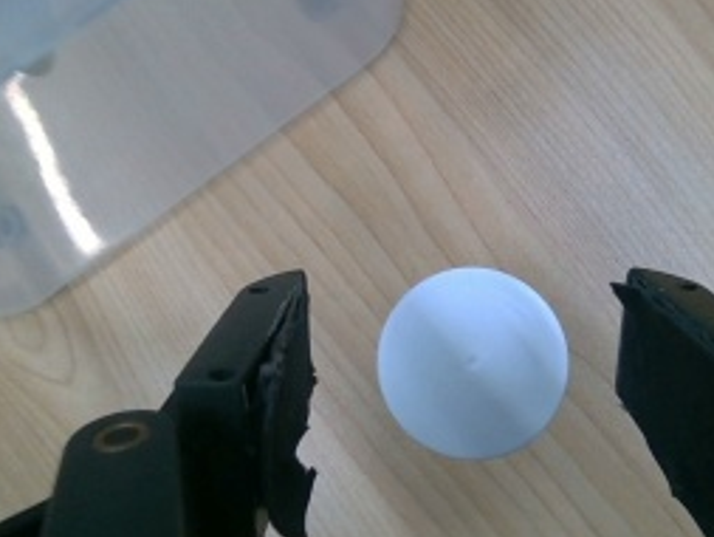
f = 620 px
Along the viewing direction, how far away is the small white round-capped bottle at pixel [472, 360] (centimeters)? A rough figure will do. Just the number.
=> 13
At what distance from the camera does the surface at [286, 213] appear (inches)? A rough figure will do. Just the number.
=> 8
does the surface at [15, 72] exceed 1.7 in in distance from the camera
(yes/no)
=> Yes.
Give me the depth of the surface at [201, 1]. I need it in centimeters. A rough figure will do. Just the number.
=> 13
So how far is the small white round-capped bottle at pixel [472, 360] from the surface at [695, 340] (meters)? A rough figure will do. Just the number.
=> 0.06
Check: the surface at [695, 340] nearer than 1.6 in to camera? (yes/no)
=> No.
